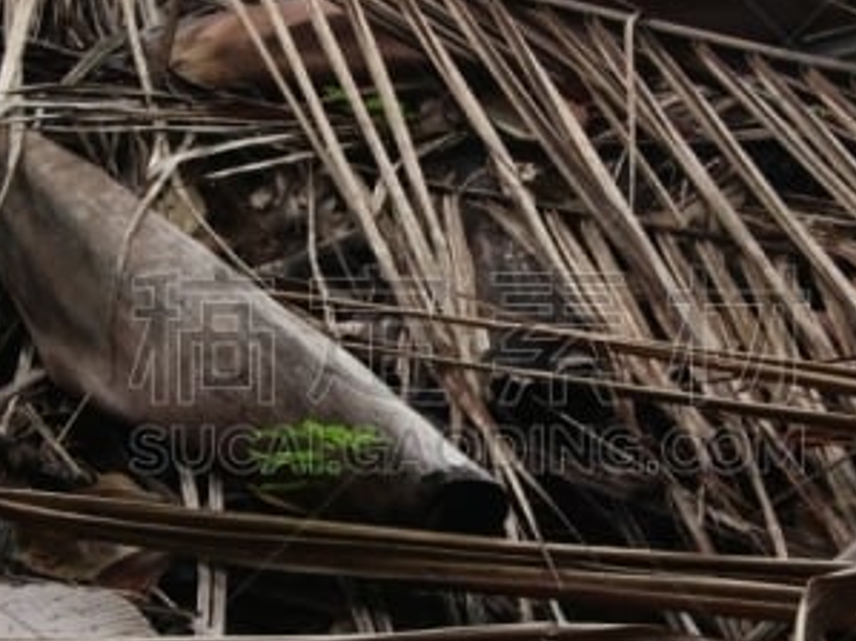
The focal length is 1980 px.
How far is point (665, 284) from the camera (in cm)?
154.0
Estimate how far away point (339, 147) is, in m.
1.67
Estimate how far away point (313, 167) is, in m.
1.70
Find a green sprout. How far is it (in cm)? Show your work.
Location: (310, 453)
Endpoints: (250, 462), (385, 442)
Span in pixels = sqrt((385 - 250)^2 + (462 - 442)^2) = 136 px
Actual span: about 9.0 cm
Distance = focal length * actual span / span in pixels = 1980 * 9.0 / 136 = 131.0 cm
